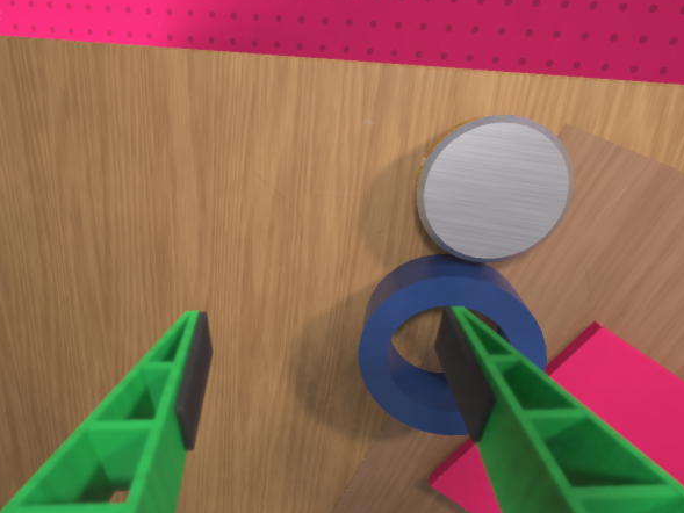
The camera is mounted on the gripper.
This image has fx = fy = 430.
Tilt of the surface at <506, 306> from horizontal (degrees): 0
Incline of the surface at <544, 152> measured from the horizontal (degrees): 0
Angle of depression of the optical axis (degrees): 72
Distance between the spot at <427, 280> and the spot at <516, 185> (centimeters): 7.2
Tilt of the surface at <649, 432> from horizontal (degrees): 0
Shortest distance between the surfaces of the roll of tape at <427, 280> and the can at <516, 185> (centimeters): 0.6
